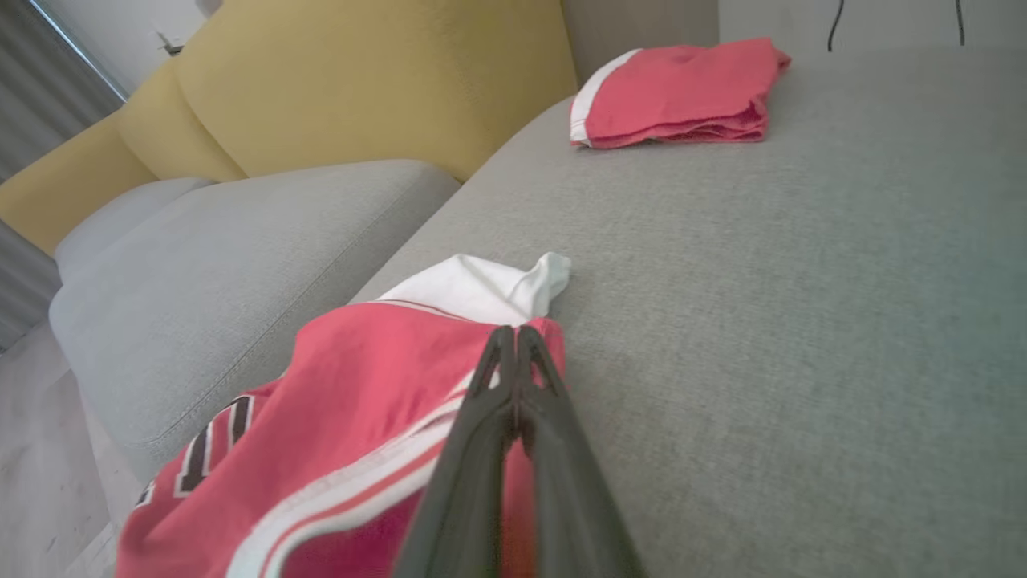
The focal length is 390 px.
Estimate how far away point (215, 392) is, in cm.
39.6
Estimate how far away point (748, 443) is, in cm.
14.1
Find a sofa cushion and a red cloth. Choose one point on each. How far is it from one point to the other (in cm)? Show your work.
Sofa cushion: pixel (789, 310), depth ≈ 17.3 cm
Red cloth: pixel (683, 93), depth ≈ 28.9 cm
Difference in the image plane ≈ 16.1 cm
Depth difference = 28.9 − 17.3 = 11.6 cm
Distance = √(difference in the image plane² + depth difference²) = √(16.1² + 11.6²) = 19.8 cm
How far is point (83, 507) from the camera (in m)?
0.865
